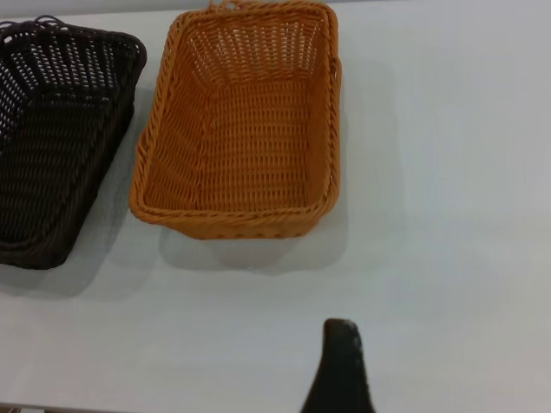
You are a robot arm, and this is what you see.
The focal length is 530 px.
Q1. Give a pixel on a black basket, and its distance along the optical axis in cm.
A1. (60, 130), 64.3 cm

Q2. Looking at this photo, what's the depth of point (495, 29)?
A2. About 65.5 cm

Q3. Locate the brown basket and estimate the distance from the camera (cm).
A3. (241, 120), 61.7 cm

